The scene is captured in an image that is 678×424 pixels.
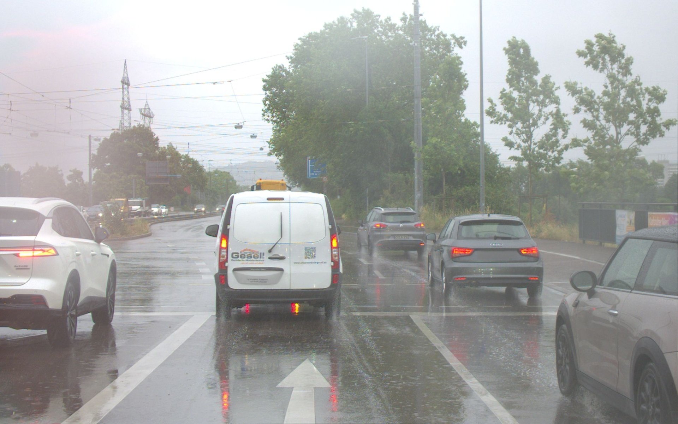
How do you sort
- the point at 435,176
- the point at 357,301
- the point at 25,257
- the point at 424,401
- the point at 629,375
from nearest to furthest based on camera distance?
the point at 629,375
the point at 424,401
the point at 25,257
the point at 357,301
the point at 435,176

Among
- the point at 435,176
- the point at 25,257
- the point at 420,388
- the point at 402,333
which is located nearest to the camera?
the point at 420,388

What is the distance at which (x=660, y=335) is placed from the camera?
24.1 feet

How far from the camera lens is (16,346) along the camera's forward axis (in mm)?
12589

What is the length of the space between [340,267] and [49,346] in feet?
15.5

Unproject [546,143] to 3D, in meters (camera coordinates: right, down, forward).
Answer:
(8.51, -2.59, 49.08)

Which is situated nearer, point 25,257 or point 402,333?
point 25,257

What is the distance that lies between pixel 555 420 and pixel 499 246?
11.0m

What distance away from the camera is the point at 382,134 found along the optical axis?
247 ft

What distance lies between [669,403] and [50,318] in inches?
298

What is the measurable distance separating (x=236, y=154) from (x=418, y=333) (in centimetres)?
336

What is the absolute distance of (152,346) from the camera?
1339 centimetres

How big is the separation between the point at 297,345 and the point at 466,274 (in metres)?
4.67

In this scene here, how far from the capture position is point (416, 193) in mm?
71069

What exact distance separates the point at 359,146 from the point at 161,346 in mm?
64136

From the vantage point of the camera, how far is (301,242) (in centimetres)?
1605

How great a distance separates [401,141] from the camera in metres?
74.8

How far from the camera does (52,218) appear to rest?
12839 millimetres

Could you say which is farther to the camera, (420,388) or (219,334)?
(219,334)

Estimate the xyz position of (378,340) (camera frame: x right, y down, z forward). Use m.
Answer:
(0.50, 1.57, 14.41)

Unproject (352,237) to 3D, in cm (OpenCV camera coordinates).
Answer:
(21, 40, 1624)

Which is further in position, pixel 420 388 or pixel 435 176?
pixel 435 176

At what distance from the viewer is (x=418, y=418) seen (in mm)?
8931
